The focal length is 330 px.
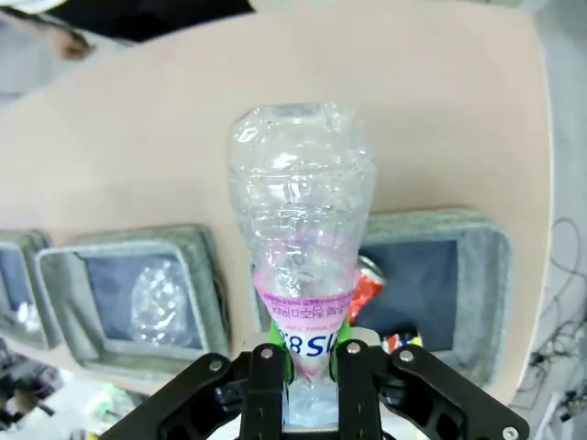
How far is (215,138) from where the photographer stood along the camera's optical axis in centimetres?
41.8

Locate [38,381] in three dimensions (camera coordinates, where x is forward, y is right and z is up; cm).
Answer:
(195.8, -206.5, -125.2)

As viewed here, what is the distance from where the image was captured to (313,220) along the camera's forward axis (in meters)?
0.10

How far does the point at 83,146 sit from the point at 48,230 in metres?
0.19

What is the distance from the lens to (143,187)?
1.487 feet

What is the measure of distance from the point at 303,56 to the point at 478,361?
17.97 inches

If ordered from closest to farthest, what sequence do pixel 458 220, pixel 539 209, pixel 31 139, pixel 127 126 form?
pixel 458 220 < pixel 539 209 < pixel 127 126 < pixel 31 139

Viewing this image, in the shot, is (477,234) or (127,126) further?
(127,126)

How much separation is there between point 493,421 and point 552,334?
5.583 feet

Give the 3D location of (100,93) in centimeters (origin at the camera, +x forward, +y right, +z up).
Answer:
(43.7, -29.8, 21.0)

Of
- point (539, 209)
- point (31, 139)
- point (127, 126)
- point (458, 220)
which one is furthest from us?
point (31, 139)

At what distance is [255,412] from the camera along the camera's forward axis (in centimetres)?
8.2

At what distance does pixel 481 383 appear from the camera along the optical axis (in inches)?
13.67

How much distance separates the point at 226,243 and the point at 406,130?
27.2 centimetres

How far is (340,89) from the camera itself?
37.6 cm

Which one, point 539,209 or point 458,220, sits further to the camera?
point 539,209

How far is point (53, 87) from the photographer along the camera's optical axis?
0.45 m

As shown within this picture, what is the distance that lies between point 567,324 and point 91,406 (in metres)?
1.92

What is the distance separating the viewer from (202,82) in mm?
405

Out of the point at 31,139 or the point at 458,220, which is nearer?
the point at 458,220

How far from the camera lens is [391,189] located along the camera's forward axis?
38.8cm

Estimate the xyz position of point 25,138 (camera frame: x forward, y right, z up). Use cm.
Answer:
(48.7, -51.6, 17.4)

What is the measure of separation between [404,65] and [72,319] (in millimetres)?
631
